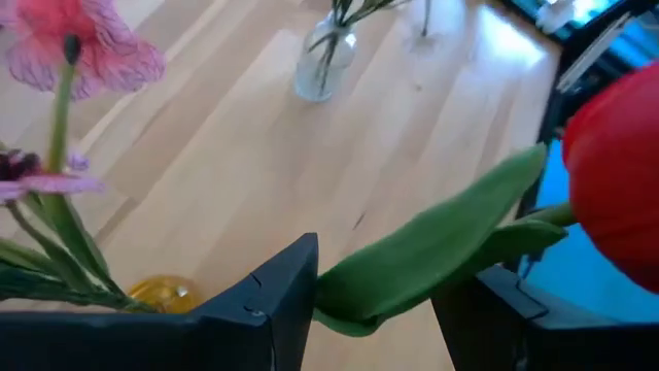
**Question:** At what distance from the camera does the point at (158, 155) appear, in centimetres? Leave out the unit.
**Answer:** 39.4

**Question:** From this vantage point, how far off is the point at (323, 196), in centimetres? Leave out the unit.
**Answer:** 44.7

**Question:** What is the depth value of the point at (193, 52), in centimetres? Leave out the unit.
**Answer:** 43.8

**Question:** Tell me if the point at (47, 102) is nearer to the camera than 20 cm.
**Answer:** No.

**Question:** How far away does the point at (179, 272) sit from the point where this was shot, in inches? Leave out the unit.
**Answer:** 14.6

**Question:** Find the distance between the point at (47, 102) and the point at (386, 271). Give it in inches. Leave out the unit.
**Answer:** 17.9

